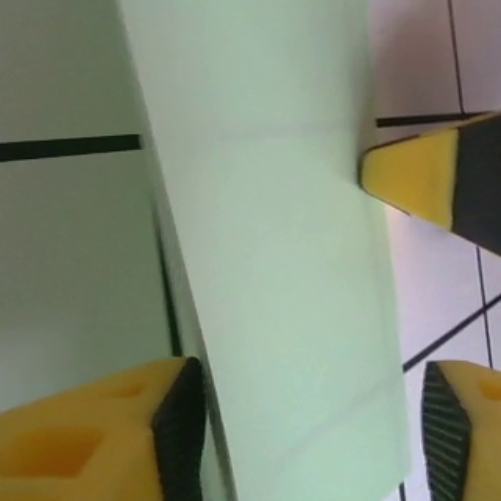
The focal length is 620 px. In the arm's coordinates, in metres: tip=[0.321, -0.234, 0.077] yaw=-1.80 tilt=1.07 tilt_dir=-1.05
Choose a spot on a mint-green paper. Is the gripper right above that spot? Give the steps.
Mint-green paper: pixel (250, 53)
Going straight down, the gripper lands at: (59, 352)
Gap right in the picture ≈ 0.057 m
Gap up in the picture ≈ 0.084 m
Picture right, in the arm's axes = (cos(yaw), sin(yaw)) = (cos(-1.80), sin(-1.80)) = (-0.227, -0.974)
Picture up, in the arm's axes = (-sin(yaw), cos(yaw)) = (0.974, -0.227)
Move = gap right × picture right + gap up × picture up = 0.057 × (-0.227, -0.974) + 0.084 × (0.974, -0.227) = (0.069, -0.075) m
Goal = tip + move = (0.321, -0.234) + (0.069, -0.075) = (0.390, -0.309) m
Length of the move = √(0.069² + (-0.075)²) = 0.102 m
Lined up (within 0.02 m)? 0.102 ≥ 0.02, so no
